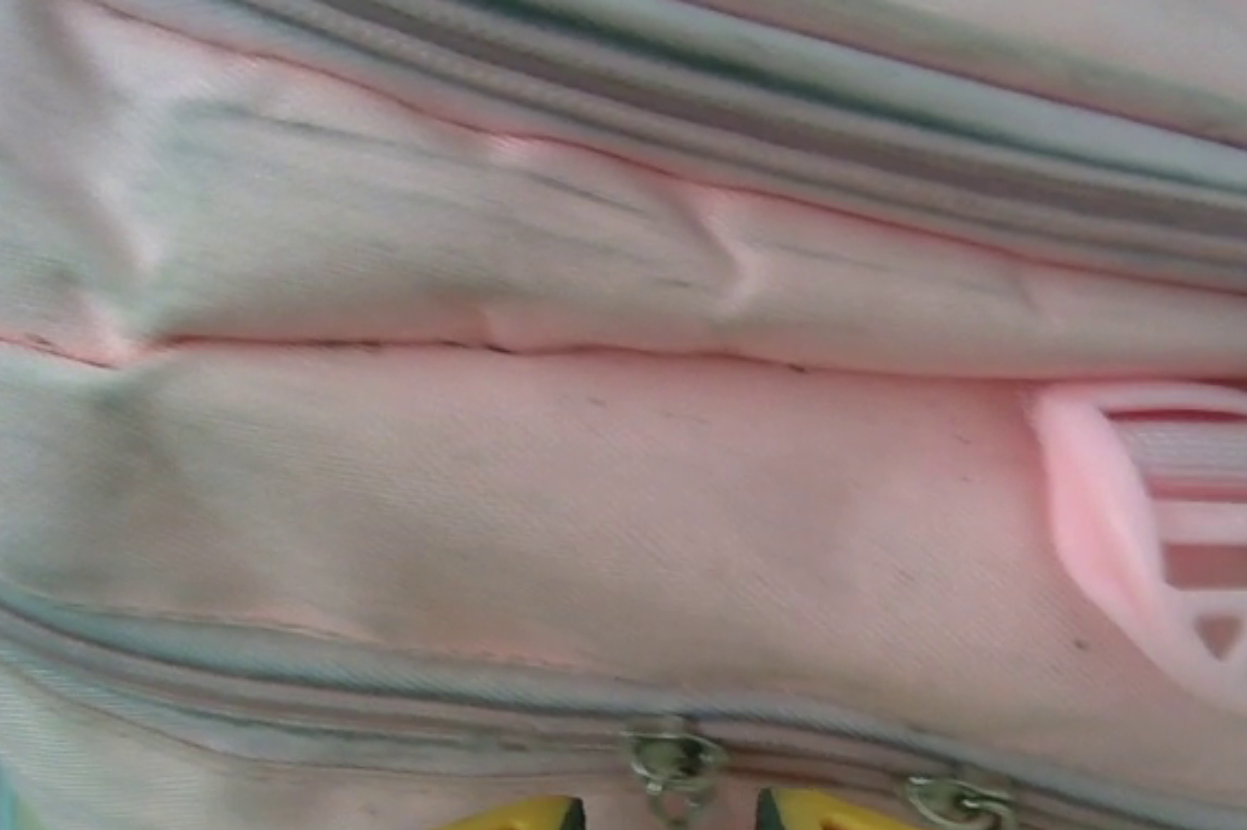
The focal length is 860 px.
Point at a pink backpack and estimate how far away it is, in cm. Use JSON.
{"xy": [656, 410], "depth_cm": 9.0}
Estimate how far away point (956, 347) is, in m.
0.093
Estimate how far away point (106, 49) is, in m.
0.081
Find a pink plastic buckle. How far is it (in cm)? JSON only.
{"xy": [1210, 515], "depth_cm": 9.5}
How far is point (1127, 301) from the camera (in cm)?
9.6
